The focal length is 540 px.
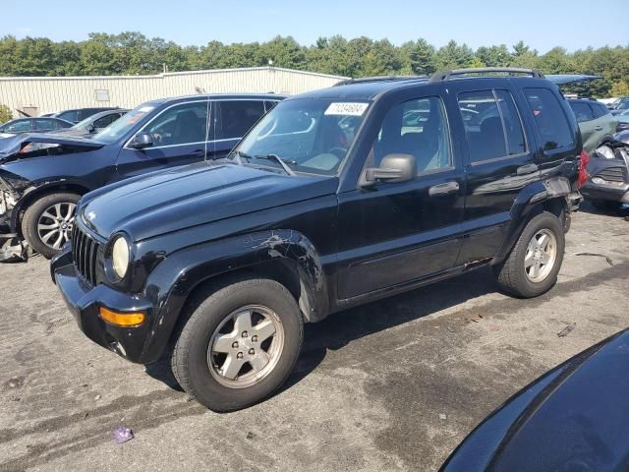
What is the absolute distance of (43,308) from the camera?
501 centimetres

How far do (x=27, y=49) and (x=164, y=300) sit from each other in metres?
89.3

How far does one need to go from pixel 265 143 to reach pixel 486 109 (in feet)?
6.14

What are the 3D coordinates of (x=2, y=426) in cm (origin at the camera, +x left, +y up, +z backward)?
(186, -113, -320)

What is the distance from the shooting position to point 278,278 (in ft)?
11.4

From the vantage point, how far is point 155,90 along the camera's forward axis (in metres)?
36.8

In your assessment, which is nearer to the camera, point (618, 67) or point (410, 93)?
point (410, 93)

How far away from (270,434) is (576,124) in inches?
166

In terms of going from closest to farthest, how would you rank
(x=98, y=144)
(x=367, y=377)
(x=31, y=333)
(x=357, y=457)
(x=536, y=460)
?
(x=536, y=460) → (x=357, y=457) → (x=367, y=377) → (x=31, y=333) → (x=98, y=144)

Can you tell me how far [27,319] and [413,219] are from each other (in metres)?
3.47

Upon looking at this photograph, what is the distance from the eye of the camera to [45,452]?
2961mm

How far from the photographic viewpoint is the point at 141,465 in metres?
2.84

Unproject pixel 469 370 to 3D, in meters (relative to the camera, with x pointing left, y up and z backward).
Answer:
(-1.09, -0.94, -3.78)

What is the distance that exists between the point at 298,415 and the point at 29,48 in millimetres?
89609

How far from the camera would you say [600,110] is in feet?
40.0

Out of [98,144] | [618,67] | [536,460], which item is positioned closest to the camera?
[536,460]

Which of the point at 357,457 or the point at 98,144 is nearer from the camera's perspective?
the point at 357,457

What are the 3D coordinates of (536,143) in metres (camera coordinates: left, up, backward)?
(-1.96, 0.82, -4.75)

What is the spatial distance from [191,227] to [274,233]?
1.65ft

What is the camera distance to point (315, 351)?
161 inches

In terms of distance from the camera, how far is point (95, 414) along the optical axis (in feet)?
10.9

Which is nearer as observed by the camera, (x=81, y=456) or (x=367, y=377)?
(x=81, y=456)

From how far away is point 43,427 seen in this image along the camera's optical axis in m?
3.19
